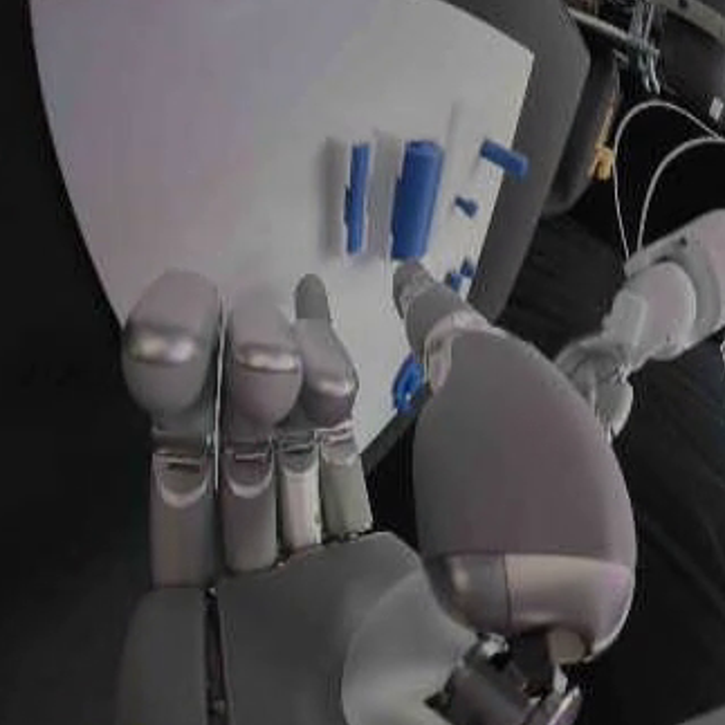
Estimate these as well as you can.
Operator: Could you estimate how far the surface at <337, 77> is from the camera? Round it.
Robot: 11 centimeters
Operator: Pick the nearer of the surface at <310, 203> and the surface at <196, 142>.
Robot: the surface at <196, 142>
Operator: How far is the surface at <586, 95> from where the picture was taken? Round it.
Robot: 87 centimeters
